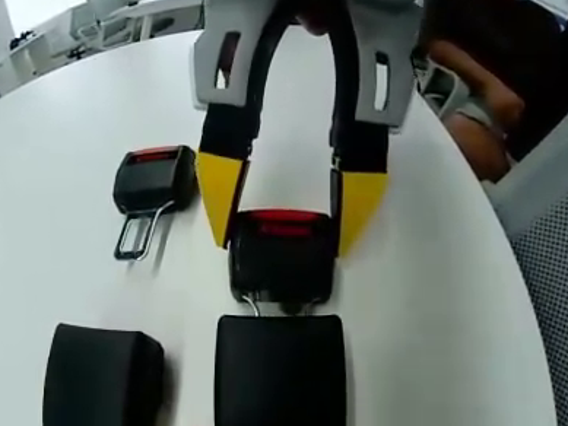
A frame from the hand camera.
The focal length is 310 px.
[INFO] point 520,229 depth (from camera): 198 millimetres
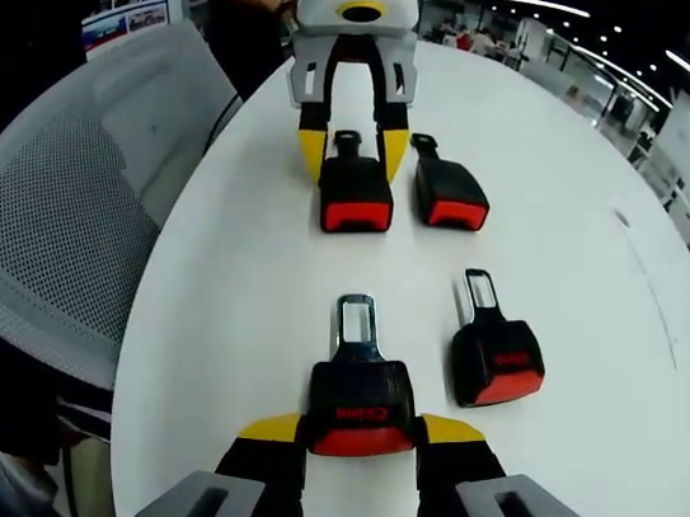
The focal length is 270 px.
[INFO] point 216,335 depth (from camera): 151 millimetres
